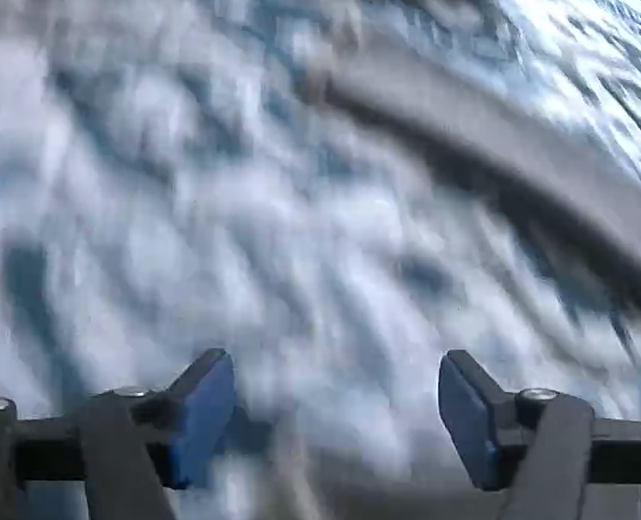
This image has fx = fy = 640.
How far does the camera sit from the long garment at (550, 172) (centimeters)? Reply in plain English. Close to 32.3 cm.
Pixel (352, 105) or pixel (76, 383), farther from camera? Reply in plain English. Looks like pixel (352, 105).
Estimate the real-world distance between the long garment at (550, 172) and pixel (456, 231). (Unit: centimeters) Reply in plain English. Somewhere around 8.4 cm.
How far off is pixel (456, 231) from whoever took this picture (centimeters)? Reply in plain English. The depth is 27.8 cm.
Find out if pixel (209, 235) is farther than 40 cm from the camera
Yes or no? no
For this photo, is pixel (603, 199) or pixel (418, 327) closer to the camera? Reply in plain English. That would be pixel (418, 327).
